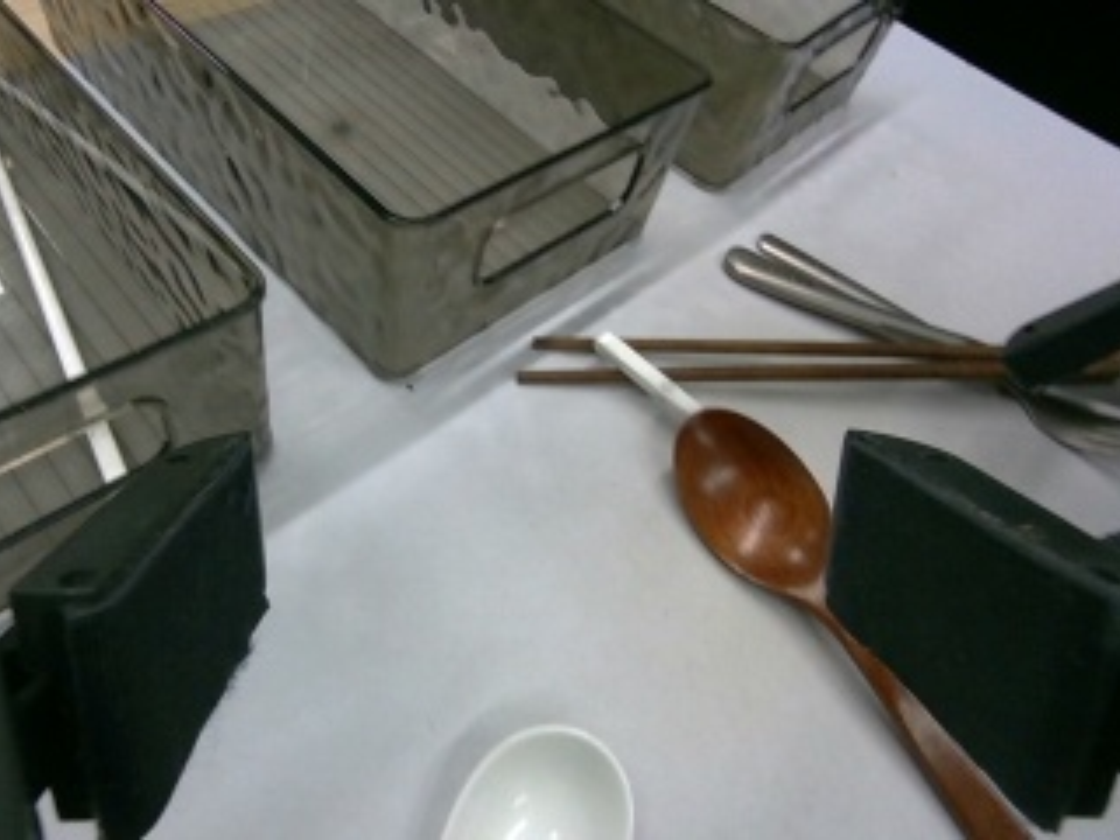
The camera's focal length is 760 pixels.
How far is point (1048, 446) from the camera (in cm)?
31.0
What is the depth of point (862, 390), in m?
0.31
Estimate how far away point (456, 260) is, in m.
0.24
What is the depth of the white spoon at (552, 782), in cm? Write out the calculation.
Actual span ≈ 4.0 cm
Opposite edges: (467, 782), (624, 782)
Span in the image = 624 − 467 = 157 px
Depth = focal length × actual span / span in the image = 760 × 4.0 / 157 = 19.4 cm
